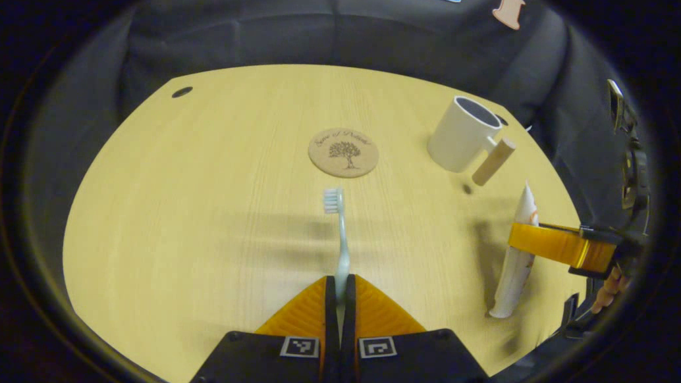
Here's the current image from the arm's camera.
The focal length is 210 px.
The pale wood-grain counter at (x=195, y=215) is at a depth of 209 millimeters.
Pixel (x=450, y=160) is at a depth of 287 millimeters.
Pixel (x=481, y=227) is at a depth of 250 millimeters.
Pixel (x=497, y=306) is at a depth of 149 millimeters.
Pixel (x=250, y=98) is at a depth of 366 millimeters.
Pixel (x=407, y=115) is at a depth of 385 millimeters.
